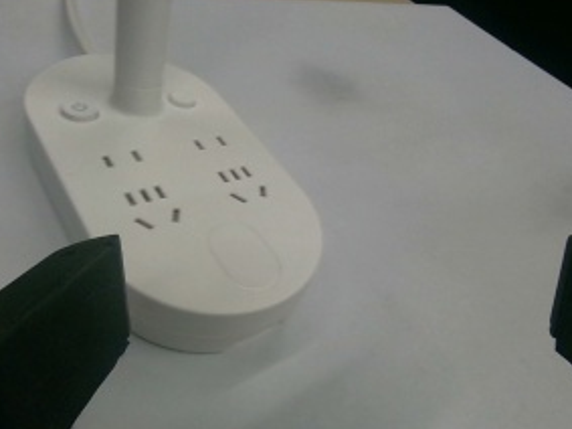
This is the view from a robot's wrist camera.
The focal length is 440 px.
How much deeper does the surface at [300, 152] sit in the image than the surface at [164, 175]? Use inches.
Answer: 3.8 inches
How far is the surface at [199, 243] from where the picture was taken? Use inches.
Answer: 6.9 inches
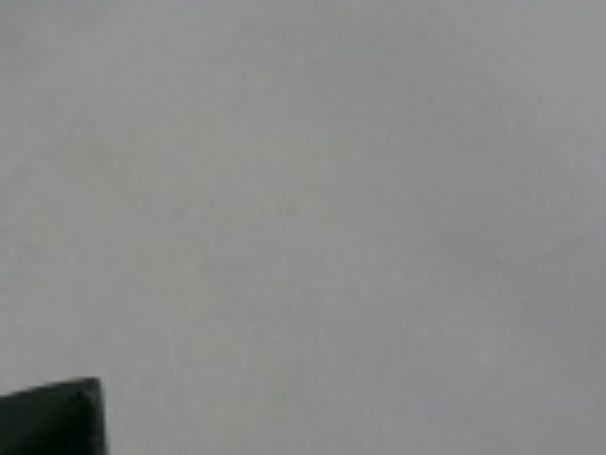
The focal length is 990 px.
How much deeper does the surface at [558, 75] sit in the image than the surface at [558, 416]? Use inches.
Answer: 2.4 inches
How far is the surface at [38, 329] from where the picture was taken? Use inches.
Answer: 9.1 inches
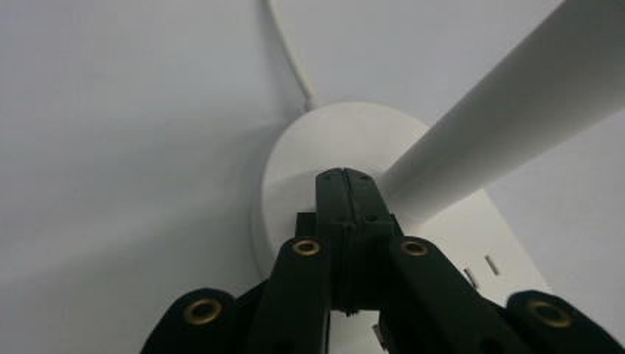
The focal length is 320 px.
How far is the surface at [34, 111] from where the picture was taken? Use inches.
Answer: 5.1 inches
